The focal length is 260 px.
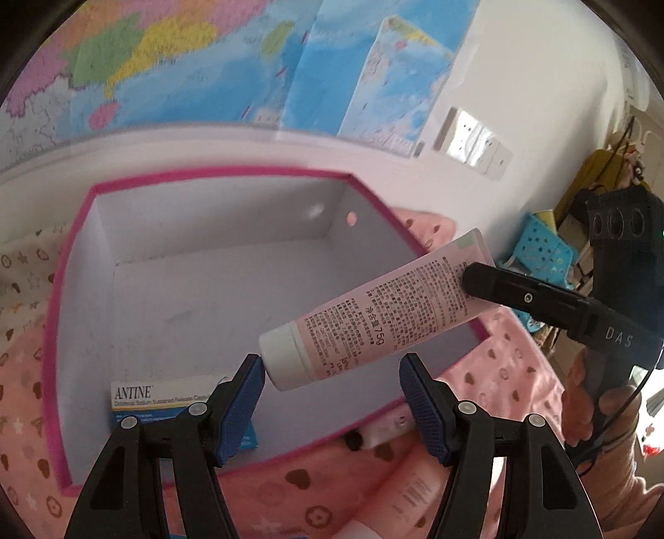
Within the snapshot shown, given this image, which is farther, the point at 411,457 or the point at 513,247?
the point at 513,247

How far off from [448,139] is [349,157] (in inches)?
7.18

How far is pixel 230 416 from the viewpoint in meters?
0.073

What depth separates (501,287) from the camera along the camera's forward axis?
0.111m

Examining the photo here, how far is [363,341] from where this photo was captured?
11.8 cm

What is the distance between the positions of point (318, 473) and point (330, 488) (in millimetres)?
17

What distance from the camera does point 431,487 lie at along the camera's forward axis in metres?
0.154

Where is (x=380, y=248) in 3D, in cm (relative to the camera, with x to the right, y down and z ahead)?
(5.3, -4.8, 27.5)

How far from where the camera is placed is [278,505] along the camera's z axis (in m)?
0.138

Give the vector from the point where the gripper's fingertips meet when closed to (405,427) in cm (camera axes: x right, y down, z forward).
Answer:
(6.5, 8.7, 6.9)

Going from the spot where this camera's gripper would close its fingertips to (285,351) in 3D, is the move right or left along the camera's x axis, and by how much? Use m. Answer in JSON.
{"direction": "left", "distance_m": 0.021}

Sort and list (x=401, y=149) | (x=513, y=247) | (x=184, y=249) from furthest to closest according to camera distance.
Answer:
(x=513, y=247) → (x=401, y=149) → (x=184, y=249)

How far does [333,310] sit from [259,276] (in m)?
0.180

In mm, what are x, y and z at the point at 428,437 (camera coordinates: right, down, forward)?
(34, 53, 77)

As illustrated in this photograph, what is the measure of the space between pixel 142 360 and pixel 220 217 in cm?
16.7

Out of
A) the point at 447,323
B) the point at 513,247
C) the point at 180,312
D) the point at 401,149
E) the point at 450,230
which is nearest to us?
the point at 447,323

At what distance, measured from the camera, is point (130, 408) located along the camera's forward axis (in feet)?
0.402

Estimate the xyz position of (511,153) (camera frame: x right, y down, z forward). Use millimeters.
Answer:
(400, -310, 407)

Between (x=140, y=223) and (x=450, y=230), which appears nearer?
(x=140, y=223)

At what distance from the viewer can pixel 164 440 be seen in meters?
0.057

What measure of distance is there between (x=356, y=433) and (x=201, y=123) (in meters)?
0.324

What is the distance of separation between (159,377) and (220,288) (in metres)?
0.114

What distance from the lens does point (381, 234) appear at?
0.271 metres

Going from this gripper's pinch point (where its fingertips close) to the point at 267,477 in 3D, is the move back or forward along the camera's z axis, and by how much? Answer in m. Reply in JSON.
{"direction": "forward", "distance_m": 0.021}

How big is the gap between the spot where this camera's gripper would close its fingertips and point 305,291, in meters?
0.161

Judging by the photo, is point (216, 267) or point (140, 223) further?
point (216, 267)

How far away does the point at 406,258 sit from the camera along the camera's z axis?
0.246 metres
